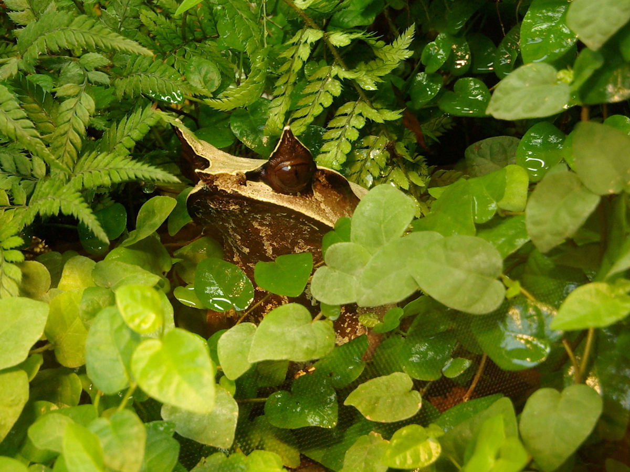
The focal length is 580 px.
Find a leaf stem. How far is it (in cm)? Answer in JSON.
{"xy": [587, 351], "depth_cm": 14.2}
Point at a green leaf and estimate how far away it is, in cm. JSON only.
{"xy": [460, 273], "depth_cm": 14.4}
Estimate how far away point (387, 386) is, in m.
0.164
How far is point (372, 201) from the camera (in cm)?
16.5
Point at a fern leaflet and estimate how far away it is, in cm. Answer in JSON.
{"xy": [70, 36], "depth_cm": 19.6}
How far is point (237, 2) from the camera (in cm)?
22.3
